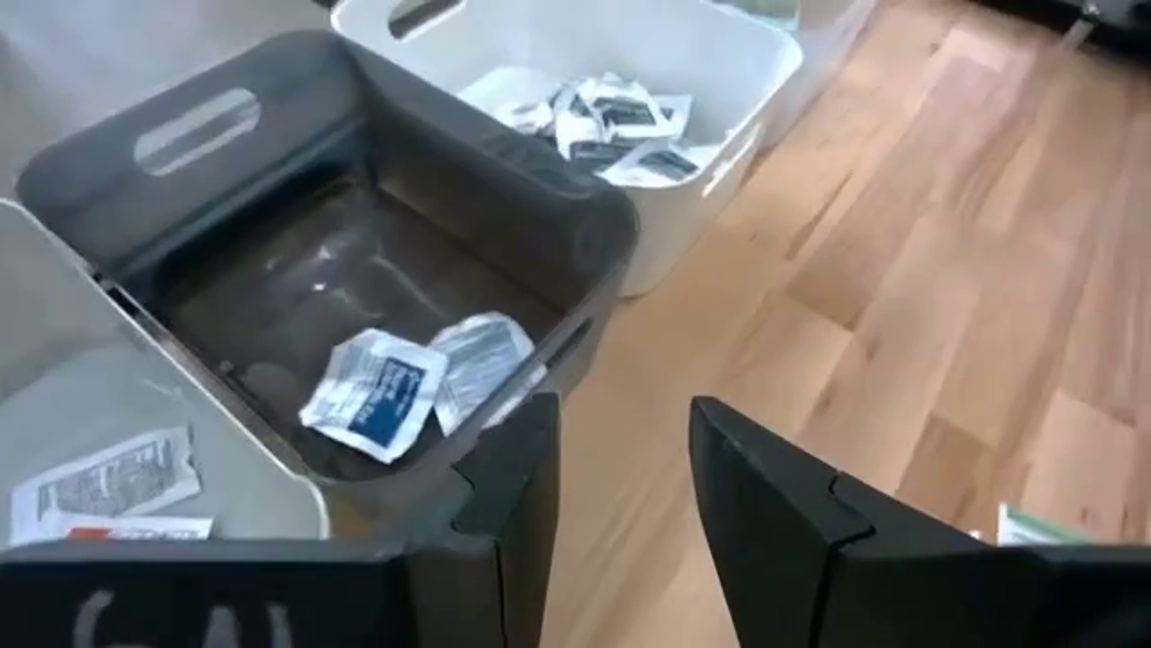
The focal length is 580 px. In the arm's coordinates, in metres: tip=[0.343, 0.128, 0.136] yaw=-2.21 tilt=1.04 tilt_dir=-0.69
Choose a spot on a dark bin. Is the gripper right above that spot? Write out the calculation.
Dark bin: at (342, 270)
Going straight down, the gripper lands at: (582, 613)
Offset right in the image: about -0.119 m
Offset up in the image: about 0.152 m
Image right, in the arm's axes = (cos(yaw), sin(yaw)) = (cos(-2.21), sin(-2.21)) = (-0.597, -0.803)
Image up, in the arm's axes = (-sin(yaw), cos(yaw)) = (0.803, -0.597)
Move = offset right * image right + offset up * image up = -0.119 * (-0.597, -0.803) + 0.152 * (0.803, -0.597) = (0.193, 0.005) m
New position = tip + move = (0.343, 0.128) + (0.193, 0.005) = (0.536, 0.133) m
Length of the move = sqrt(0.193^2 + 0.005^2) = 0.193 m
Lined up (within 0.02 m)? 0.193 >= 0.02, so no
